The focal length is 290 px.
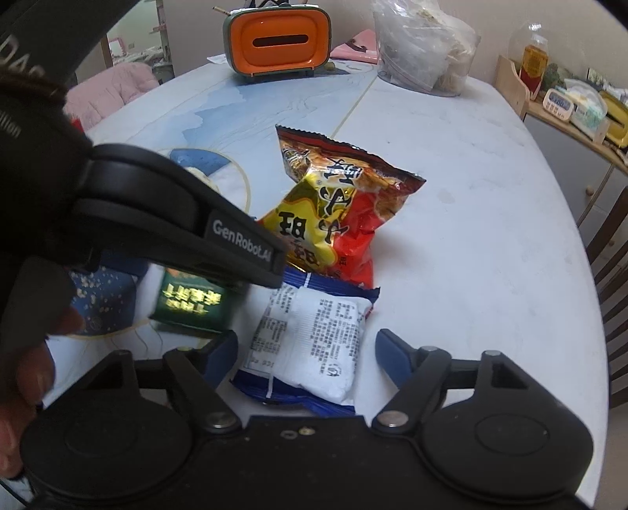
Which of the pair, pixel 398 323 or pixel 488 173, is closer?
pixel 398 323

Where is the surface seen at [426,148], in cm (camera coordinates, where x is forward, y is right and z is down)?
(29.7, 13.6, -13.6)

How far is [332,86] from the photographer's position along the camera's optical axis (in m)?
0.434

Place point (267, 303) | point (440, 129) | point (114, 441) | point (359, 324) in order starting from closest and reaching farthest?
point (114, 441)
point (359, 324)
point (267, 303)
point (440, 129)

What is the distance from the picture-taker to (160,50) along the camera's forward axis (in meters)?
2.441

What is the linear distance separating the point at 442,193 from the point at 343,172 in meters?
0.141

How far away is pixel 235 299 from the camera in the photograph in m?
0.168

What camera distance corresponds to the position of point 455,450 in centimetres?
4.3

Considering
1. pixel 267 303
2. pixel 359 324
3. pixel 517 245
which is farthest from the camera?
pixel 517 245

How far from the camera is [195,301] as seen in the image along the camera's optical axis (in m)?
0.154

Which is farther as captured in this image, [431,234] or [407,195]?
[431,234]

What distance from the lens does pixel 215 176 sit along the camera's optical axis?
0.261 metres

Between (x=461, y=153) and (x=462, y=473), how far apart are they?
35.1cm

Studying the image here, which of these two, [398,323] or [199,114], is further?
[199,114]

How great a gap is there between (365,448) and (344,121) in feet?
1.184

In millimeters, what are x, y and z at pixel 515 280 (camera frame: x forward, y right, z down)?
(184, 159, 10)

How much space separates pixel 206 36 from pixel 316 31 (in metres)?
0.739

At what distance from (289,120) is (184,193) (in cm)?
31.4

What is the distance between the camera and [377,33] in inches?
16.68

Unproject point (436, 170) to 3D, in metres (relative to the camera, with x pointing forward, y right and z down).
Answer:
(0.270, 0.132, -0.100)

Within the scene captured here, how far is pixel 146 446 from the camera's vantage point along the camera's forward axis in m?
0.043

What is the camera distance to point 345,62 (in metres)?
0.565

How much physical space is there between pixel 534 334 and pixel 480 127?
351 millimetres
